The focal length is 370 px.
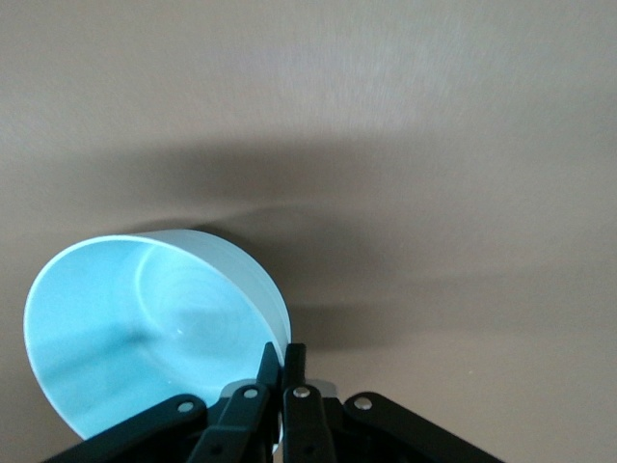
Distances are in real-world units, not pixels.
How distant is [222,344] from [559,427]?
20.8 centimetres

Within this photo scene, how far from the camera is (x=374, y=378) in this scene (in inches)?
8.61

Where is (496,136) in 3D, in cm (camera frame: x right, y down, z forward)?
(9.0, -4.7, 18.1)

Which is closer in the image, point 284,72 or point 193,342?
point 284,72

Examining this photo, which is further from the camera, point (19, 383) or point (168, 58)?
point (19, 383)

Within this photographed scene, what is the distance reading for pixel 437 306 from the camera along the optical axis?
0.20m

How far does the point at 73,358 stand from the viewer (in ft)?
0.56

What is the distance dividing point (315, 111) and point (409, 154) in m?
0.05

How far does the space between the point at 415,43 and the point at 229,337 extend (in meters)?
0.17

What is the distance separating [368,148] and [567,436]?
214 millimetres

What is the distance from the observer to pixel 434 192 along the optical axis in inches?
7.42

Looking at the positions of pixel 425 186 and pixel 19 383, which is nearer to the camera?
pixel 425 186

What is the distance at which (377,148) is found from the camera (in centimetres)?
18.4

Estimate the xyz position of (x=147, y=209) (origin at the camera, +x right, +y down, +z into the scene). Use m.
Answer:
(-0.086, -0.012, 0.195)

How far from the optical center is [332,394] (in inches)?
5.28

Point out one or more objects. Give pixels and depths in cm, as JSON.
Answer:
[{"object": "blue bowl", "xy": [125, 318], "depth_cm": 19.0}]

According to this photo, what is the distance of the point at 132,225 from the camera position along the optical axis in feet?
0.65

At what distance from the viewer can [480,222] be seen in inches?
7.56
